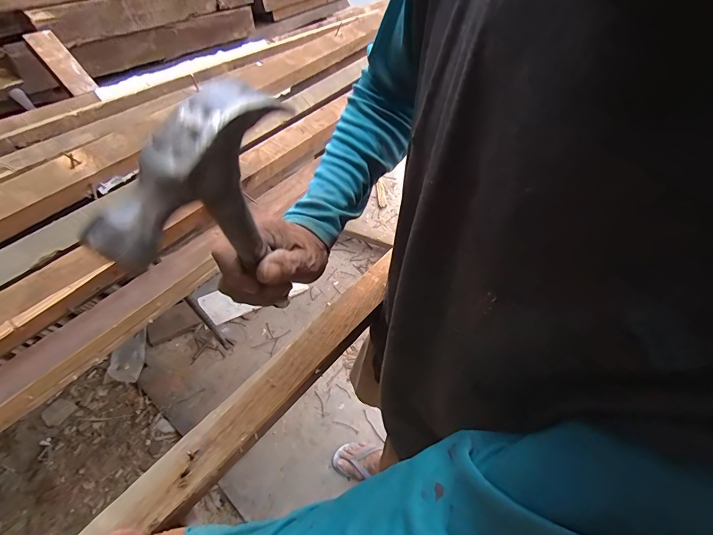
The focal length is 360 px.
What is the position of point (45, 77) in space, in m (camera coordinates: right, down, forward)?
(-0.771, -0.470, 0.881)

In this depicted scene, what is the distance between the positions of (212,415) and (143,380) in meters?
1.031

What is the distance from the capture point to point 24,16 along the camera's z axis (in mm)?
845

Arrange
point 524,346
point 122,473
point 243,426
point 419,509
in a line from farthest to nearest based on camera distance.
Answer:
1. point 122,473
2. point 243,426
3. point 419,509
4. point 524,346

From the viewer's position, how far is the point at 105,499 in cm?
102.8

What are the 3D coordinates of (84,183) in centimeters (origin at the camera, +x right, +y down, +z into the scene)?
(-43.7, -13.6, 57.2)

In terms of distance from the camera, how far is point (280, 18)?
4.476 feet

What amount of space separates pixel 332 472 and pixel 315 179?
3.205 ft

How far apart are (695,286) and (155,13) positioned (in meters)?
1.351

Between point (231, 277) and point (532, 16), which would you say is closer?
point (532, 16)

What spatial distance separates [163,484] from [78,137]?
596mm

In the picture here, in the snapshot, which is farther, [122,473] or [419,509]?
[122,473]

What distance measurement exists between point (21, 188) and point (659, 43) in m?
0.720

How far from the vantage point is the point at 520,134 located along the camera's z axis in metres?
0.157

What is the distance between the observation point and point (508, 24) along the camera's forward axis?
0.154m

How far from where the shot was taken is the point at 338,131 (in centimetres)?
41.4

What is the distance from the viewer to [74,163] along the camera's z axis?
1.864 feet

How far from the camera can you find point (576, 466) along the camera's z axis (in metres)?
0.172

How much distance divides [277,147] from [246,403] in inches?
20.02

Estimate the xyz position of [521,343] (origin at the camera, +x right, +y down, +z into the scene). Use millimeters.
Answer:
(92, 42, 198)

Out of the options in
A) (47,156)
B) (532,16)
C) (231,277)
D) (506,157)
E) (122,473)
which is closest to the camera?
(532,16)

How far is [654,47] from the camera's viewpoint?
0.364 ft

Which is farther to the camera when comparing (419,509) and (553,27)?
(419,509)
